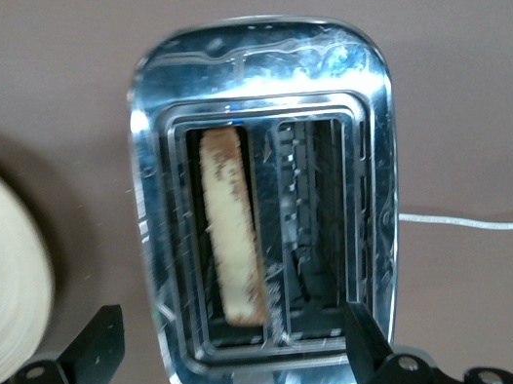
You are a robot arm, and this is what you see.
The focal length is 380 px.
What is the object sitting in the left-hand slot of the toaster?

A slice of bread

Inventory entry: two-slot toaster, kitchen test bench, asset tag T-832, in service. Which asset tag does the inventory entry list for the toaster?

The toaster's asset tag is T-832.

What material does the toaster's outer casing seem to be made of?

Metal

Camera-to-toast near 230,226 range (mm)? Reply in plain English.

About 193 mm.

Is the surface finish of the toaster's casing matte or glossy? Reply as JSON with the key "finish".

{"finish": "glossy"}

